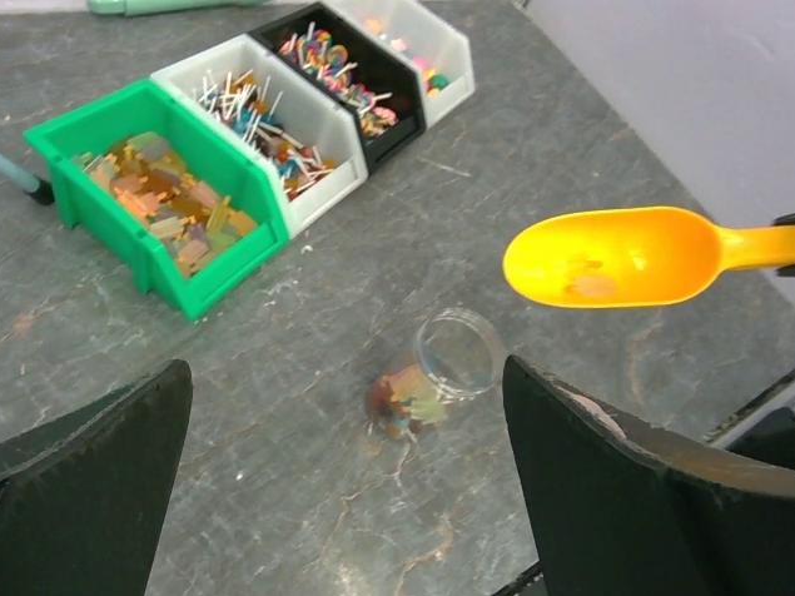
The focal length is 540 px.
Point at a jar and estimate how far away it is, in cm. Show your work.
Location: (447, 366)
Edges: (412, 341), (451, 402)
Apparent size = sqrt((451 - 412)^2 + (402 - 341)^2) = 72 px
True size: about 5.0 cm
Depth = focal length * true size / apparent size = 540 * 5.0 / 72 = 37.5 cm
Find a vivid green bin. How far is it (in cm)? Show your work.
Location: (138, 109)
Edges: (86, 105), (237, 284)
Apparent size = sqrt((237 - 86)^2 + (284 - 105)^2) = 234 px
True size: about 18.5 cm
Depth = focal length * true size / apparent size = 540 * 18.5 / 234 = 42.7 cm
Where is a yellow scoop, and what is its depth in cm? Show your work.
Location: (621, 257)
Edges: (686, 210), (691, 297)
Apparent size = sqrt((691 - 686)^2 + (297 - 210)^2) = 87 px
True size: about 5.2 cm
Depth = focal length * true size / apparent size = 540 * 5.2 / 87 = 32.3 cm
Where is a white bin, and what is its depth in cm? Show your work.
Location: (318, 124)
Edges: (208, 49), (341, 199)
Apparent size = sqrt((341 - 208)^2 + (199 - 49)^2) = 200 px
True size: about 18.7 cm
Depth = focal length * true size / apparent size = 540 * 18.7 / 200 = 50.5 cm
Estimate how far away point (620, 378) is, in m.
0.550
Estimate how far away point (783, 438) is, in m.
0.494
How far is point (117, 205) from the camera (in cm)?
39.0
